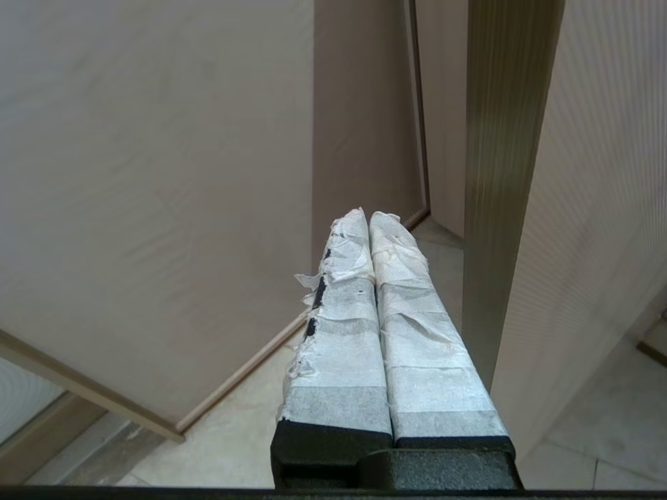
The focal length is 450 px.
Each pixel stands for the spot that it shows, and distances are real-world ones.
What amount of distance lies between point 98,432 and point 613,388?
0.961 m

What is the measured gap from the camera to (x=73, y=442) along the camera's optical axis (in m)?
0.889

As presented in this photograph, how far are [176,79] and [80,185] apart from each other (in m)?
0.152

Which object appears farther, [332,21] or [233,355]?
[233,355]

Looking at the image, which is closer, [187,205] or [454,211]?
[187,205]

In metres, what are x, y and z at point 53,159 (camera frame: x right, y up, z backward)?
(-0.278, 0.090, -0.442)

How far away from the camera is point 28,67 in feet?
1.269

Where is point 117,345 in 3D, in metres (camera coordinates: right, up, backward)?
(-0.309, -0.137, -0.636)

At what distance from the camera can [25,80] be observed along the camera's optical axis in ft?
1.279

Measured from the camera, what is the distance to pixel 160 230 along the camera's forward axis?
57.4 cm

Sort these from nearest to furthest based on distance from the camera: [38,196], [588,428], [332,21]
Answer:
[38,196], [332,21], [588,428]

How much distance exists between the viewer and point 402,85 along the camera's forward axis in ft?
2.384

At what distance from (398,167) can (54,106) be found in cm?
57.4

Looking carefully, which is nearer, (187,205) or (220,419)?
(187,205)

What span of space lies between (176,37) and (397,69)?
361 millimetres

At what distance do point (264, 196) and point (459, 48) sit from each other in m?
0.331

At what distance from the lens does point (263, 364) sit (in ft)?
2.971

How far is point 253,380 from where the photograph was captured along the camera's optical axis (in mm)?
889

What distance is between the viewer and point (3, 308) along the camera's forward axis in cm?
49.6

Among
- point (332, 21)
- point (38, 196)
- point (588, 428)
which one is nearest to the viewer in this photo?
point (38, 196)

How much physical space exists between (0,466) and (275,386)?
1.662 ft

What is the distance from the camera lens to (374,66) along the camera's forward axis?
0.663 meters

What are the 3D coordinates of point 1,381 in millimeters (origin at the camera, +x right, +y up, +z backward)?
(-526, -209, -699)
